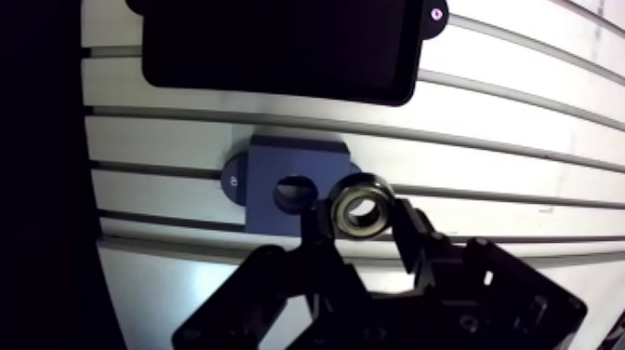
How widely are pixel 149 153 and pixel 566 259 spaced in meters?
0.483

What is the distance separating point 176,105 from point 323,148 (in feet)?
0.392

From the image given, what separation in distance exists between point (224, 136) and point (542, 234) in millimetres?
352

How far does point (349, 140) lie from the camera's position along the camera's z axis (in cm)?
28.2

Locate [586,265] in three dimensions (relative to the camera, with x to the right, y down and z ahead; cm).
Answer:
(38.0, 11.5, 34.8)

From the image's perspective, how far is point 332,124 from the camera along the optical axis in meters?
0.281

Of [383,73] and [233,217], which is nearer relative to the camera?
[383,73]

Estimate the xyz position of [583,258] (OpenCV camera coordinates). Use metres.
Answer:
(0.373, 0.104, 0.349)

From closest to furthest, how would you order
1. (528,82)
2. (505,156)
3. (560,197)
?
1. (528,82)
2. (505,156)
3. (560,197)

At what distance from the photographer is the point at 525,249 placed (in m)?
0.339

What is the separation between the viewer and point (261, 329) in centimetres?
11.4

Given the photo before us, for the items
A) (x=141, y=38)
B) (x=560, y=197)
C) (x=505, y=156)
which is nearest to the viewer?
(x=141, y=38)

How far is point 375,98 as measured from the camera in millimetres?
248

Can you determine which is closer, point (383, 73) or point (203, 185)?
point (383, 73)

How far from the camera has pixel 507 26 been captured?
0.790 ft

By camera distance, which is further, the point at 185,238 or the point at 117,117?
the point at 185,238

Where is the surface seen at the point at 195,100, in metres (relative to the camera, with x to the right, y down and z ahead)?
(-0.080, -0.061, 0.264)

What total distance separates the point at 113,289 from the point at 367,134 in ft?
0.971

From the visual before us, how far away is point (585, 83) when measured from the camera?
0.852 feet

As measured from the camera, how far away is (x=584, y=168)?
0.983 ft

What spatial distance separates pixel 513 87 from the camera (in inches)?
10.37

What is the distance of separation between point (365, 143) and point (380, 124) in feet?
0.067

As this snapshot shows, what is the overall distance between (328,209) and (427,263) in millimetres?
59
